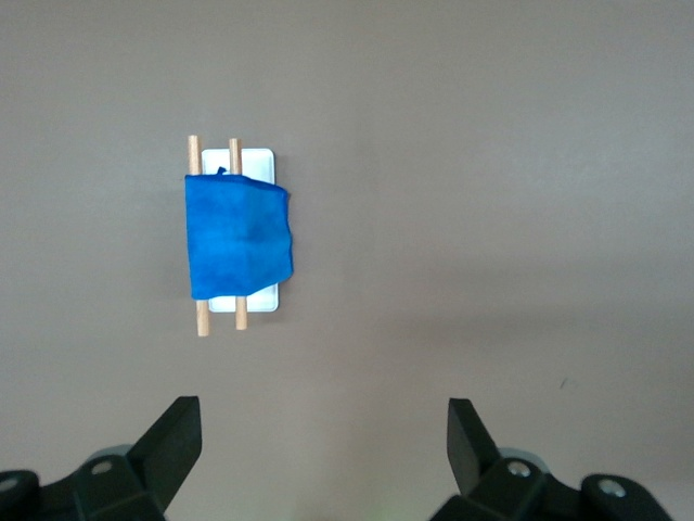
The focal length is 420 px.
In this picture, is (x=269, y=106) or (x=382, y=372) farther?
(x=382, y=372)

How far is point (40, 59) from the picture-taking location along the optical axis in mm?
605

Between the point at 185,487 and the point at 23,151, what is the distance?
574mm

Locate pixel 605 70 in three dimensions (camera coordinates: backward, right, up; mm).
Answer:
(-611, 375, 286)

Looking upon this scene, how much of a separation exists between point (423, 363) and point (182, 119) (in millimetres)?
515

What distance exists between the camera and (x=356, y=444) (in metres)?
0.667

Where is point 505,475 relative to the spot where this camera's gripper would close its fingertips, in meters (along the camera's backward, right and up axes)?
(0.061, 0.049, 0.010)

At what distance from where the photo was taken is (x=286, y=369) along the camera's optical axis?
654 mm

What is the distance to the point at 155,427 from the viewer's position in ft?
0.423

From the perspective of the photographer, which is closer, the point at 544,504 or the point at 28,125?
the point at 544,504

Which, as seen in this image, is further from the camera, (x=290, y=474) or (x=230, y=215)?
(x=290, y=474)

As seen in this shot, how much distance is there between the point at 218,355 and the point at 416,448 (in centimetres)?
34.7

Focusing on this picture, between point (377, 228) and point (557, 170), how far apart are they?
283mm

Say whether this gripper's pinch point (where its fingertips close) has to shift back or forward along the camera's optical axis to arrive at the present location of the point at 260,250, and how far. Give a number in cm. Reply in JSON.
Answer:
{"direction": "forward", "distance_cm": 39.4}

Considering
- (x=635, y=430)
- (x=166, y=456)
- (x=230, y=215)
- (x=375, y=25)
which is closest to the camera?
(x=166, y=456)

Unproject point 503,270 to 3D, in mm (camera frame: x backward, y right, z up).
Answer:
(-640, 234, -9)

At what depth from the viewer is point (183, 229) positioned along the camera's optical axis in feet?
2.078

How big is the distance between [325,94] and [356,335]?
36.2cm

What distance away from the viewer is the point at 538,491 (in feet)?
0.321

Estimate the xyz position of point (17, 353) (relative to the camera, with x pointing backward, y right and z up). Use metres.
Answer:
(-0.648, -0.517, -0.137)

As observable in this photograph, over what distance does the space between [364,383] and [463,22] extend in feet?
1.828

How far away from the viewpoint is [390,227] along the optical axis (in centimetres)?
63.3

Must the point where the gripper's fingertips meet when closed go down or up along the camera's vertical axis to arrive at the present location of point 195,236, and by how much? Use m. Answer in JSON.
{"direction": "up", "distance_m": 0.097}

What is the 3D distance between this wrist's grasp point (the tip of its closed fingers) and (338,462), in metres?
0.566

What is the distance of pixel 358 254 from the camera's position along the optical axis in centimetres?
63.7

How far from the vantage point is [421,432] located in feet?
2.184

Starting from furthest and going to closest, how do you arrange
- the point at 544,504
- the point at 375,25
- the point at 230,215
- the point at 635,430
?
1. the point at 635,430
2. the point at 375,25
3. the point at 230,215
4. the point at 544,504
